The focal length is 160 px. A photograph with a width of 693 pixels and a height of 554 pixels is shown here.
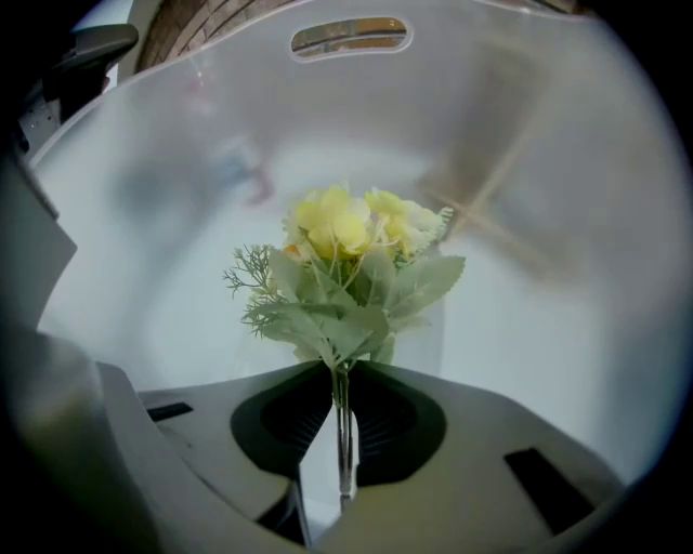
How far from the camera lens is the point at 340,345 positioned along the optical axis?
97mm

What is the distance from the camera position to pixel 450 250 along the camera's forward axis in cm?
17.4

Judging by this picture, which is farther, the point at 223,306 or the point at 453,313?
the point at 223,306

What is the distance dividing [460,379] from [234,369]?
270 millimetres

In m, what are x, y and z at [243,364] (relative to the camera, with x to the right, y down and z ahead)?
(-0.127, 0.107, 0.167)

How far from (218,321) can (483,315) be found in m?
0.332

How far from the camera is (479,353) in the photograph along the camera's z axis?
0.475 ft

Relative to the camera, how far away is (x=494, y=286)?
0.511ft

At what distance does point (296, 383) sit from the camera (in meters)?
0.070

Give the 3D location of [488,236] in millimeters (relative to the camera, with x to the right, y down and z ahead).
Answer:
(177, -50, 162)

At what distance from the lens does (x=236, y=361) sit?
0.549 ft

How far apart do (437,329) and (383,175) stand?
0.590 ft

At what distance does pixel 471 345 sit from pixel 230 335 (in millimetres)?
288

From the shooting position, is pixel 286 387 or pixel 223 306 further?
pixel 223 306

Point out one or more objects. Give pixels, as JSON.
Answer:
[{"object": "basket floor", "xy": [541, 324]}, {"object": "thin stem", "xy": [342, 427]}, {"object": "flowers", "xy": [350, 266]}]

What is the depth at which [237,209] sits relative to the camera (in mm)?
224

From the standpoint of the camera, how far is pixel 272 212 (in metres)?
0.208
